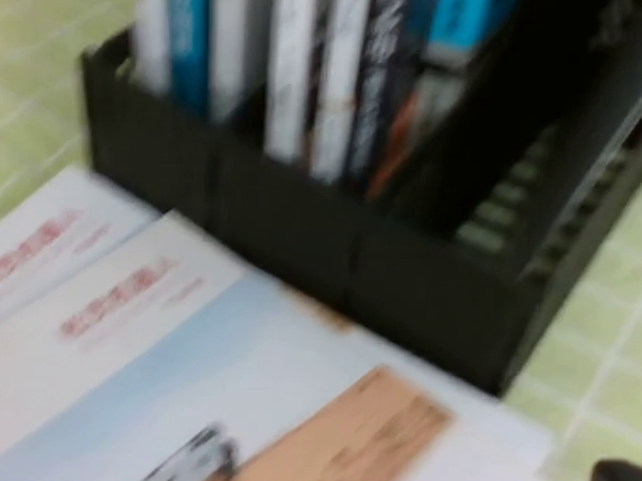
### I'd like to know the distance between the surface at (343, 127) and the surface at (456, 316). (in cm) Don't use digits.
ten centimetres

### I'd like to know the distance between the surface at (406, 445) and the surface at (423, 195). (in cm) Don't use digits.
twelve centimetres

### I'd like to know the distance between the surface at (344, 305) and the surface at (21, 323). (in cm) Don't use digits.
fifteen centimetres

